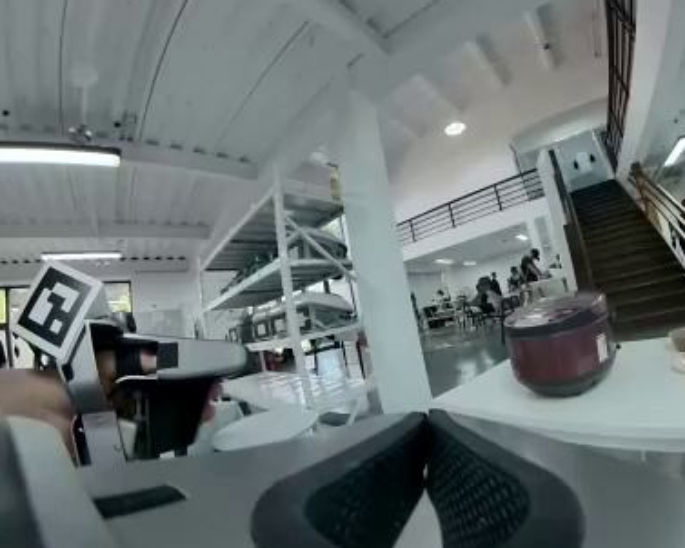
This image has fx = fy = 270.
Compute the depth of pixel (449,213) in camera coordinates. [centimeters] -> 736.4 centimeters.
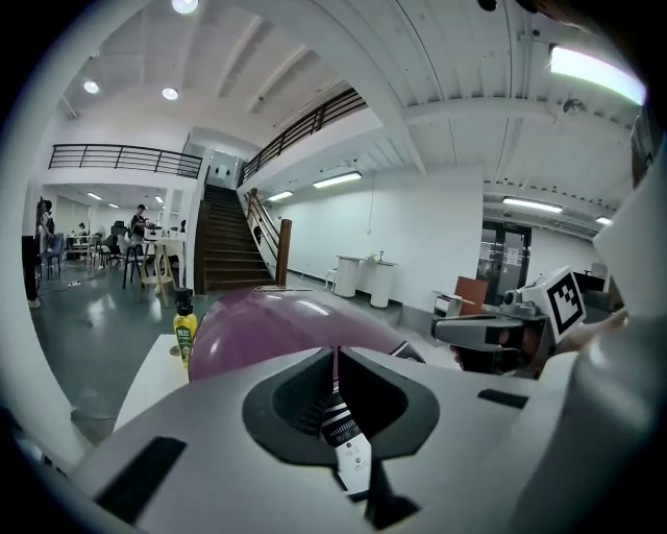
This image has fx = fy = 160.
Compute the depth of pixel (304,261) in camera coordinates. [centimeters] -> 431.9 centimeters.
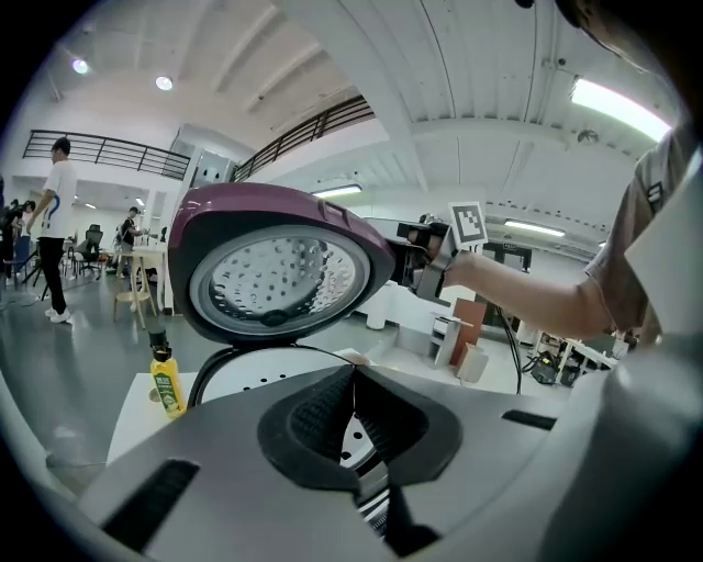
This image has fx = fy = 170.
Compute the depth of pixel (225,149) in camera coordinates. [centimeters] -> 426.9 centimeters.
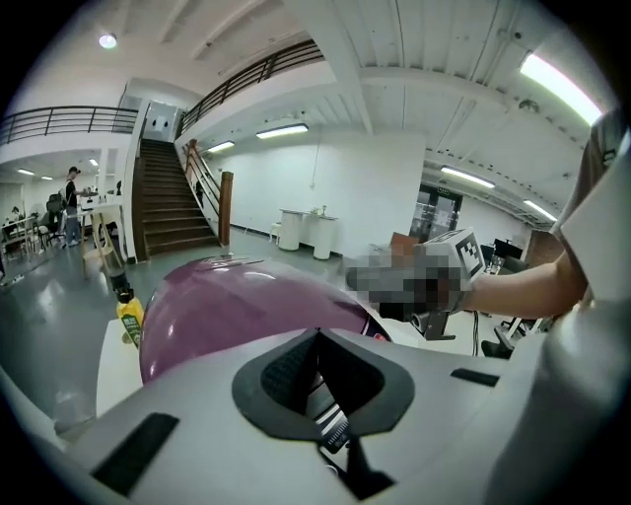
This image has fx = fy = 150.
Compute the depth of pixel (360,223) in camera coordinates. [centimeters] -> 263.8 centimeters.
